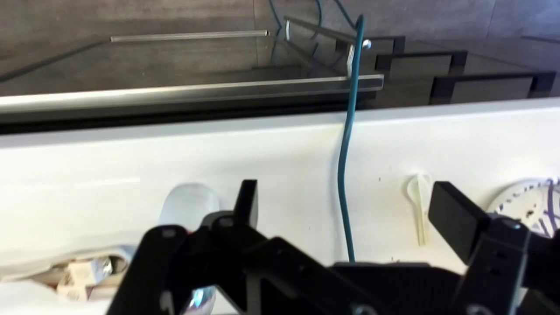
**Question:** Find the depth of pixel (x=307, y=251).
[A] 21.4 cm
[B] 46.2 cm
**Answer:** [B] 46.2 cm

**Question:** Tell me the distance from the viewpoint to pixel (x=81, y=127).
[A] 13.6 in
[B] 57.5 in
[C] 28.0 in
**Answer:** [A] 13.6 in

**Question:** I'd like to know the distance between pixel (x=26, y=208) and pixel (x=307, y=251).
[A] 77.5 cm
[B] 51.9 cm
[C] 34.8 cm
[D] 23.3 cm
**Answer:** [C] 34.8 cm

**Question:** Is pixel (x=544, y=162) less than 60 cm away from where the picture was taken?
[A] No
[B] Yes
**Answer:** [B] Yes

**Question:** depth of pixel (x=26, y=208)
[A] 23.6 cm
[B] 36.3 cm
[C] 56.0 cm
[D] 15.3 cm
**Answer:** [B] 36.3 cm

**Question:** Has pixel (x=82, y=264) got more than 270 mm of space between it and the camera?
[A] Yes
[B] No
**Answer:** [A] Yes

